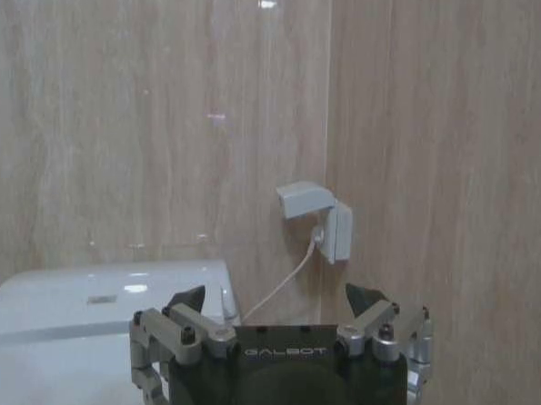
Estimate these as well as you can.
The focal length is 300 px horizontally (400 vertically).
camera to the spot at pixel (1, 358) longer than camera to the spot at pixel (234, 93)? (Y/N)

N

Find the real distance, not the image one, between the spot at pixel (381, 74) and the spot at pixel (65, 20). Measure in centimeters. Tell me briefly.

About 67.0 cm.

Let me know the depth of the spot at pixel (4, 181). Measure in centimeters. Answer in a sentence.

I'd say 61.6 cm.

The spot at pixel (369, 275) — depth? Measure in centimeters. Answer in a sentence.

The camera is 59.0 cm from the spot at pixel (369, 275).

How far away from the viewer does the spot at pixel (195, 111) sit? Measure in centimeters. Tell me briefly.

Looks like 68.9 cm.

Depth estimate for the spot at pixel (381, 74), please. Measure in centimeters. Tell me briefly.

Close to 55.5 cm.

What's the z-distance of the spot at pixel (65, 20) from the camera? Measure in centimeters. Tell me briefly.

Estimated at 62.1 cm.

